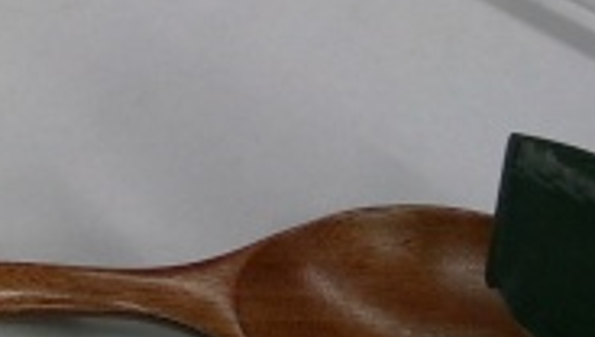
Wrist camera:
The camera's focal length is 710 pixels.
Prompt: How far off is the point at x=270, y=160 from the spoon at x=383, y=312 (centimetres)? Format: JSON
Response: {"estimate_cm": 4.2}

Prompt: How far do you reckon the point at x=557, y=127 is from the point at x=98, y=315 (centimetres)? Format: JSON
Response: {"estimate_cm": 11.0}

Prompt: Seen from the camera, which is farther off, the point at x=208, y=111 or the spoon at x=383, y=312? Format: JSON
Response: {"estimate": "point at x=208, y=111"}

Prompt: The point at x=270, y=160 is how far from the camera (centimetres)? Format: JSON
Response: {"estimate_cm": 15.8}

